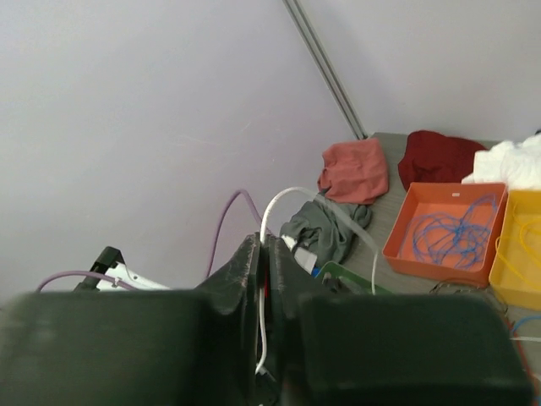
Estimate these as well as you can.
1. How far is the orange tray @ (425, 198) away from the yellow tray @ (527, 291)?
The distance separating the orange tray @ (425, 198) and the yellow tray @ (527, 291) is roughly 305 millimeters.
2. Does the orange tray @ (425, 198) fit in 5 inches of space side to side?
no
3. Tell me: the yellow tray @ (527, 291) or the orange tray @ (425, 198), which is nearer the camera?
Depth-wise, of the yellow tray @ (527, 291) and the orange tray @ (425, 198), the nearer is the yellow tray.
